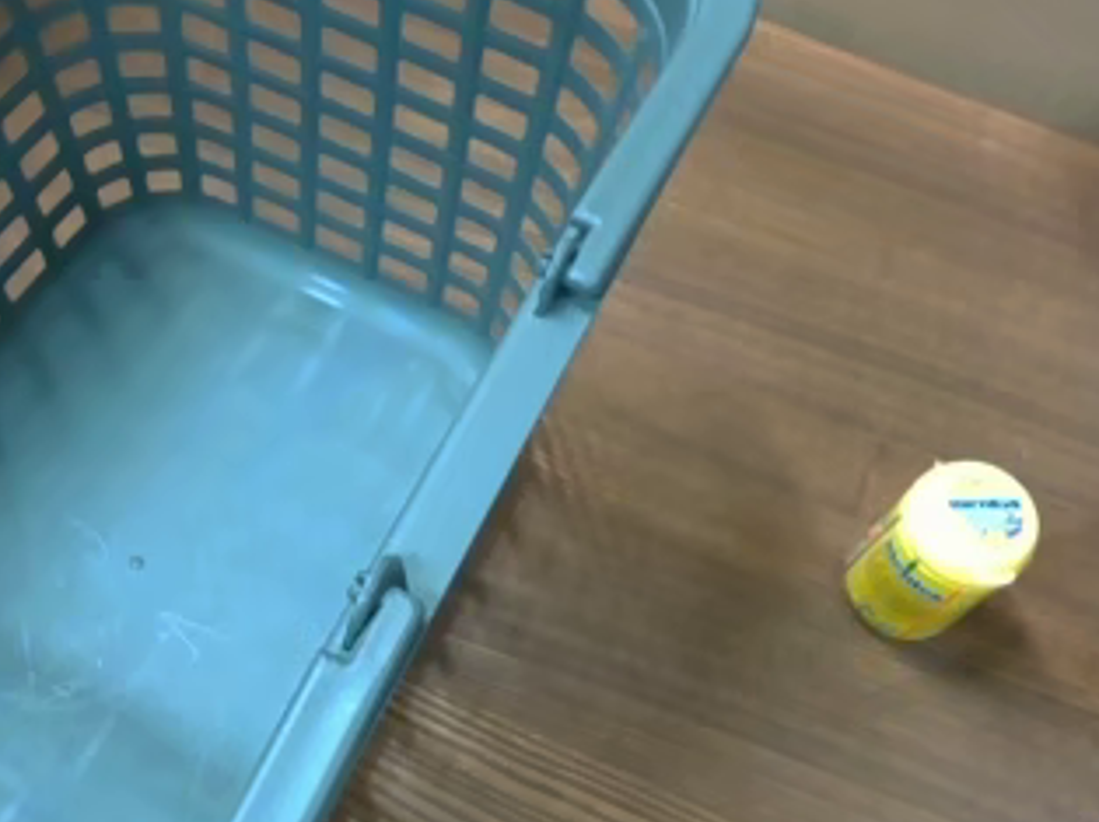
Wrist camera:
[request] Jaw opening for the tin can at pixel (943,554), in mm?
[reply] 52 mm
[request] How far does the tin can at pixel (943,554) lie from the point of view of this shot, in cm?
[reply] 47.7 cm
